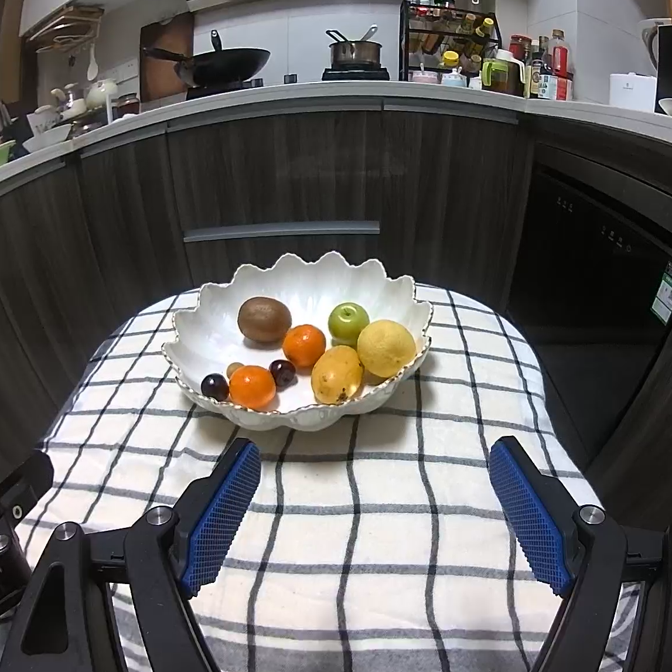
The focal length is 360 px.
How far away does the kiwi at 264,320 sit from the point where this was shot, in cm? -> roughly 39.7 cm
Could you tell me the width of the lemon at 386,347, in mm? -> roughly 56 mm
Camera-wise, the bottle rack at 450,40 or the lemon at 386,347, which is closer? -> the lemon
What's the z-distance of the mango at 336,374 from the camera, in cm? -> roughly 33.2 cm
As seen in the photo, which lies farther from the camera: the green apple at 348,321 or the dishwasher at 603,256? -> the dishwasher
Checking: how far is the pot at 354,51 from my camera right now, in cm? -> roughly 83.1 cm
